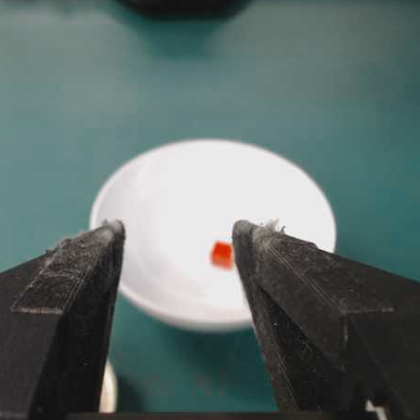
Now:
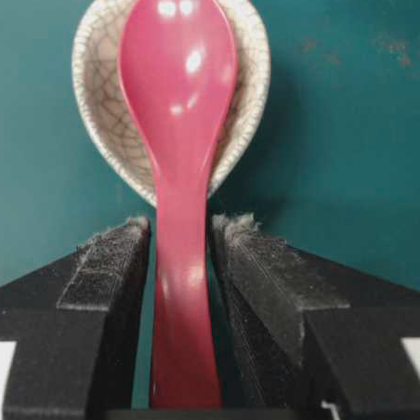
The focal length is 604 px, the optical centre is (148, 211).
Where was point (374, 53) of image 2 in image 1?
[190, 382]
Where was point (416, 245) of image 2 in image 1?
out of view
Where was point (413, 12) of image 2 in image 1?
[217, 354]
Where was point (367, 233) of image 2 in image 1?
out of view
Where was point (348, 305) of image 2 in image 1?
on the gripper
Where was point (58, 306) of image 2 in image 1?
on the gripper
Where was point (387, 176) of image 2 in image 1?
out of view
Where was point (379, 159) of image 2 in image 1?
out of view
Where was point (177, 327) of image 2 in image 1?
out of view
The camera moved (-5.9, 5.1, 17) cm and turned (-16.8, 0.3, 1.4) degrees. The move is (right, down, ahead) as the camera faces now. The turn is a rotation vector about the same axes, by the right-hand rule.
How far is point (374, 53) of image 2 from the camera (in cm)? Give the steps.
Same point in image 1: (190, 382)
Lens distortion: small
Corrected for the turn = (190, 382) rotated by (16.8, -0.3, -1.4) degrees = (187, 200)
Shift in x = 187 - 374 = -187 px
Pixels from centre = 187 - 148 = 39 px
Depth = (focal length × move right - pixels from centre × move ahead) / shift = (604 × (-5.9) - 39 × 17) / (-187) = (-3563.6 - 663) / (-187) = -4226.6 / (-187) = 22.6 cm
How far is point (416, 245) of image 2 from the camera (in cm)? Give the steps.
Same point in image 1: out of view, so can't triangulate
Estimated depth ≈ 19.1 cm
